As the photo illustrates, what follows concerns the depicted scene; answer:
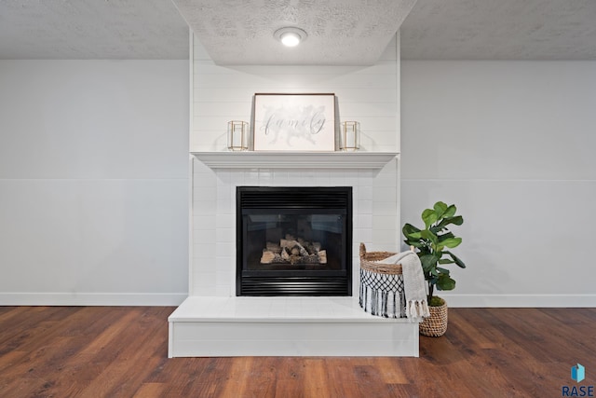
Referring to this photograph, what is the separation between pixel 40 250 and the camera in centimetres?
340

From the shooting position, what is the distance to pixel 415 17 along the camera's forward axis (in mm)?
2586

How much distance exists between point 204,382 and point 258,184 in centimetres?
146

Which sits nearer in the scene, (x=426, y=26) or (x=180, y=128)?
(x=426, y=26)

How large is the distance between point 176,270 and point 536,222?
3568mm

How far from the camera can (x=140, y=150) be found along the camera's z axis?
3.41 metres

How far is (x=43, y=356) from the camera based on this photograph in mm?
2307

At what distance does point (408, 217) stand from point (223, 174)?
71.5 inches

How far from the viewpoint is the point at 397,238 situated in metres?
2.80

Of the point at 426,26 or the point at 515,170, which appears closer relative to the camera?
the point at 426,26

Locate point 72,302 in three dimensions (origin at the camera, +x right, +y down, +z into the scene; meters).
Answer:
(-2.20, 1.01, 3.38)

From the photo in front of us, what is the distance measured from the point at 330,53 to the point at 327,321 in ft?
6.26

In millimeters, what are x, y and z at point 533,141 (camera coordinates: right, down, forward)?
(2303, -565, 3395)

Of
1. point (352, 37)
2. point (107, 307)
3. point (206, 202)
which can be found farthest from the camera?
point (107, 307)

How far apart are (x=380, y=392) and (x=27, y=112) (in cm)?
393

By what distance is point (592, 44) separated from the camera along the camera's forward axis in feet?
9.87

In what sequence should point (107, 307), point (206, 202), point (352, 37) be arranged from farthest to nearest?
point (107, 307), point (206, 202), point (352, 37)

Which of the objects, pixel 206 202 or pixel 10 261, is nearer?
pixel 206 202

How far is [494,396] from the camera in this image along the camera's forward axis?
6.15 ft

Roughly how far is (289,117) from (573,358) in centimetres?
259

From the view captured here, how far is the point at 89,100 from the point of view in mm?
3398

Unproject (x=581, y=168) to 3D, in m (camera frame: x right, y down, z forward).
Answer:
(2.78, -0.30, 3.39)

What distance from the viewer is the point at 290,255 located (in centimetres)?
291
